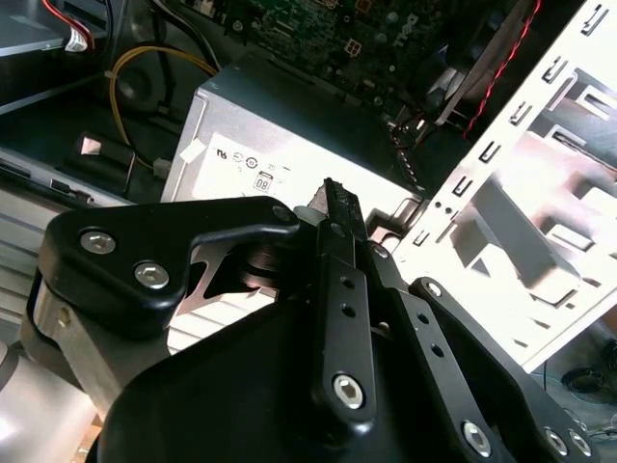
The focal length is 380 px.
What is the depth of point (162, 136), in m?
0.350
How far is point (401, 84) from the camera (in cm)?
32.1
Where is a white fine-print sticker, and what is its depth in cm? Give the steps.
Pixel: (234, 171)
Endpoints: (202, 164), (284, 192)
Span in pixels = √((284 − 202)² + (192 − 164)²) = 87 px
Real span ≈ 4.9 cm
Depth = focal length × real span / span in pixels = 380 × 4.9 / 87 = 21.4 cm
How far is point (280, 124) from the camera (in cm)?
20.5
